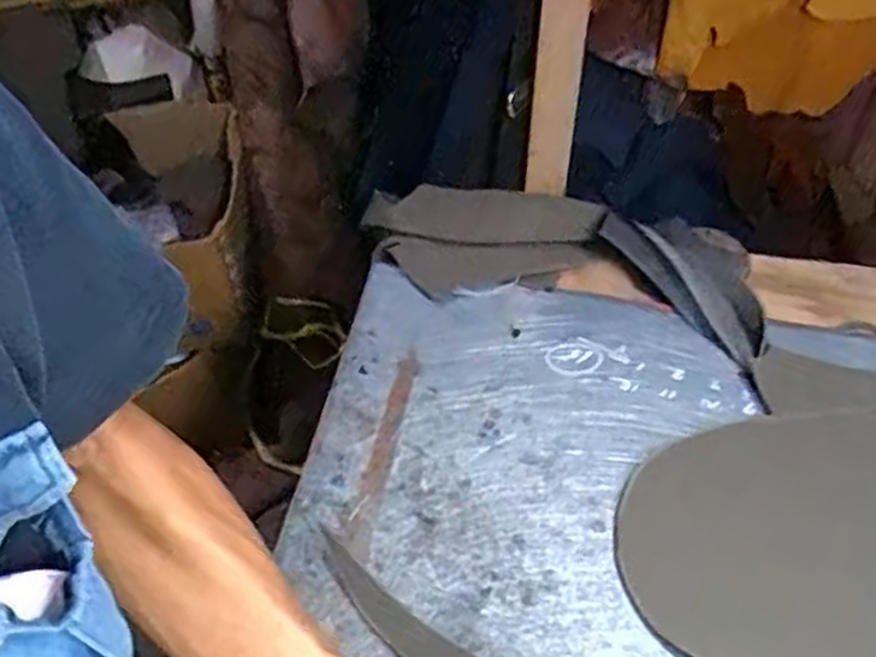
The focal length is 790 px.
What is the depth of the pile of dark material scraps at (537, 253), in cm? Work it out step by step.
Opposite edges: (365, 211), (764, 314)
Actual span ≈ 36.4 cm
Span in the image = √((764 − 365)² + (314 − 211)²) = 412 px
Distance = focal length × actual span / span in the image = 790 × 36.4 / 412 = 69.8 cm
